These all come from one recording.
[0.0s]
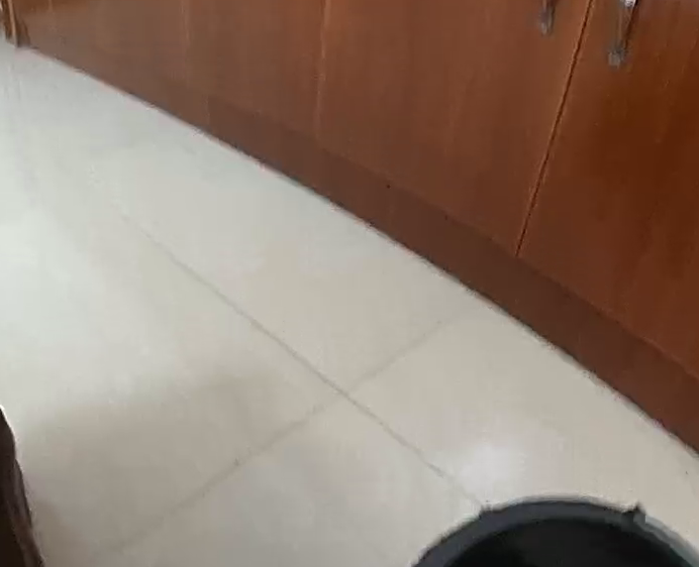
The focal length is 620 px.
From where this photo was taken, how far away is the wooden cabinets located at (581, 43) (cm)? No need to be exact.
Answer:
60 cm
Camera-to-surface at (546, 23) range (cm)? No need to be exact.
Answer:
62 cm
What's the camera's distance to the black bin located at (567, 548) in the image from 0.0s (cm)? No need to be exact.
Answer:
36 cm
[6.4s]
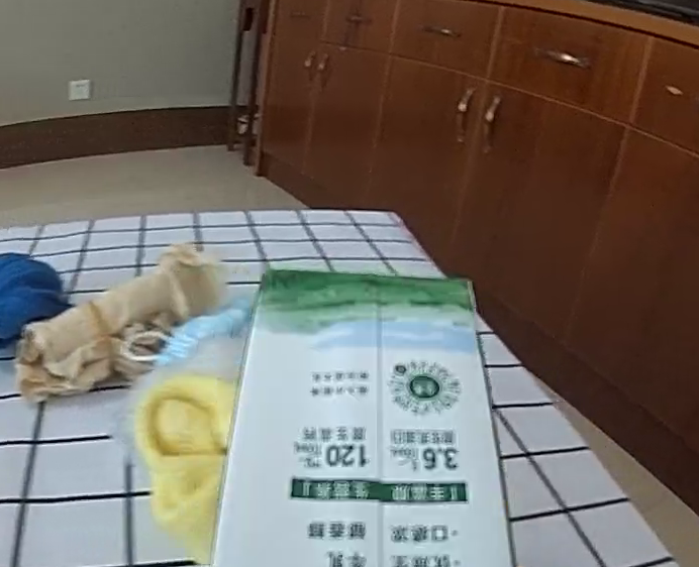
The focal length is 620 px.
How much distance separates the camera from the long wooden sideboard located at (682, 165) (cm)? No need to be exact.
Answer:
90 cm
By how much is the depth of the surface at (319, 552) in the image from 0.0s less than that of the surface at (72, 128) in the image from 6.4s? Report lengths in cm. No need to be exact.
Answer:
185 cm
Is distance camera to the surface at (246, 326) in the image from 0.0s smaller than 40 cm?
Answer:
no
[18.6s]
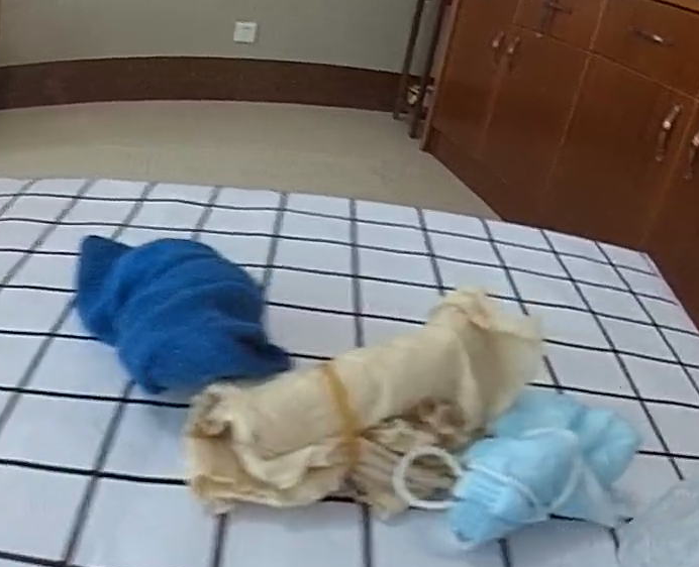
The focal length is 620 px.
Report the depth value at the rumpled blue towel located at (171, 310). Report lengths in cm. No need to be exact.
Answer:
20 cm
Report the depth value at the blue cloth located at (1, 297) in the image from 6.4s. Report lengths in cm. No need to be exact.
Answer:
29 cm
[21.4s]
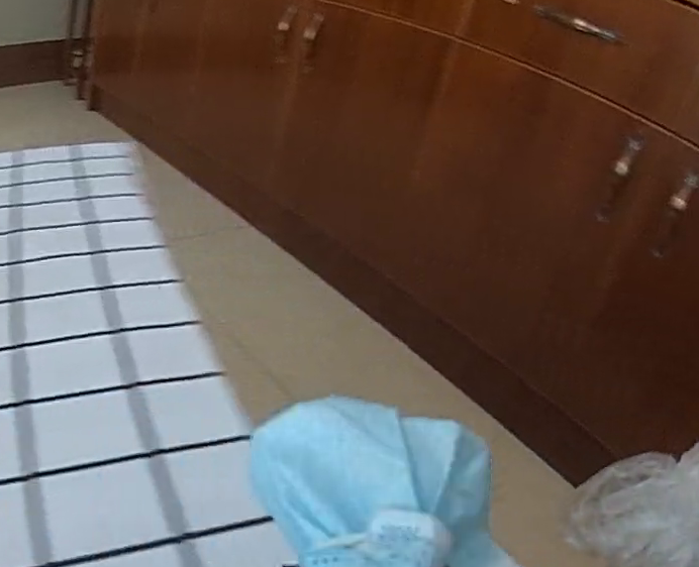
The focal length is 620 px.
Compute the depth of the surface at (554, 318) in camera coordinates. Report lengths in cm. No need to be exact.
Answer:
89 cm
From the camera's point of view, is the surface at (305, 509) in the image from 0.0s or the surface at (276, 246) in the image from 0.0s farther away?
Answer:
the surface at (276, 246) in the image from 0.0s
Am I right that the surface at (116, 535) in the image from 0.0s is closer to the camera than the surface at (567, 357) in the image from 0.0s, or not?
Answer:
yes
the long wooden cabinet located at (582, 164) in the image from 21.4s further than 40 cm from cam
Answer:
yes
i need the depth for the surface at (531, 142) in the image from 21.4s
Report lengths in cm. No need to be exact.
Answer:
87 cm
